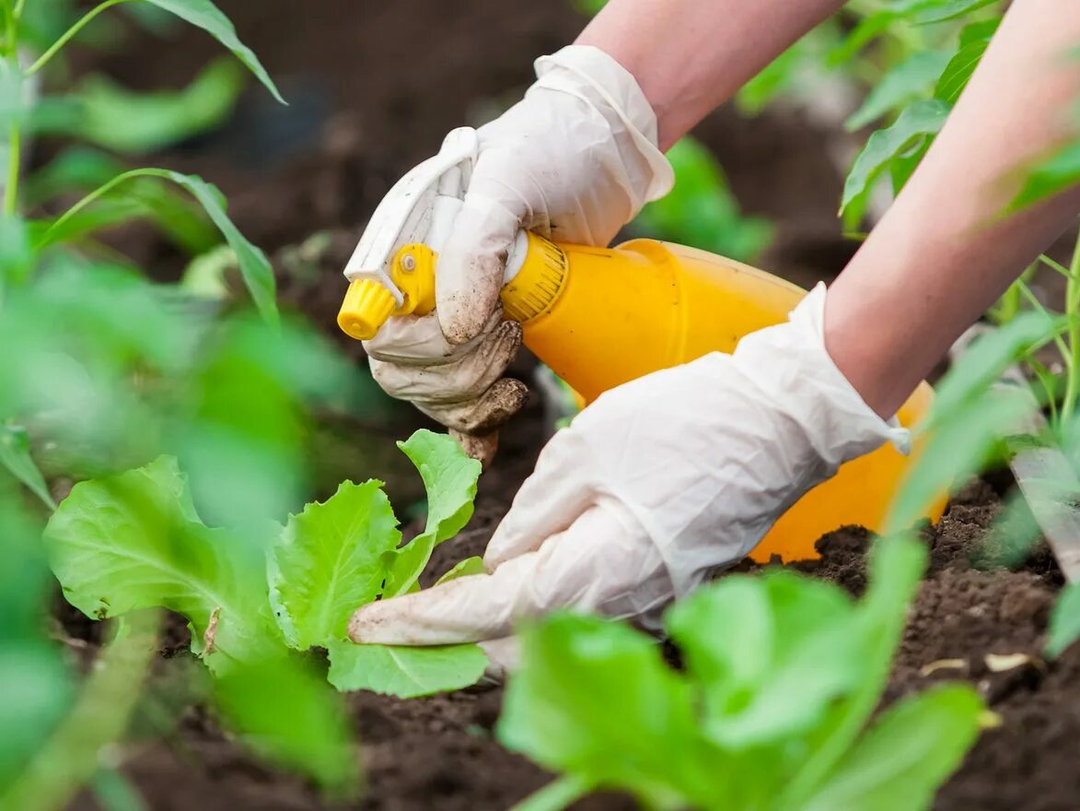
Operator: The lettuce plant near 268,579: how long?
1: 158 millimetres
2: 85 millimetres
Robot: 1
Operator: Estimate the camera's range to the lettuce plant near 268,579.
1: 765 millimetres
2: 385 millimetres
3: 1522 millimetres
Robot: 1
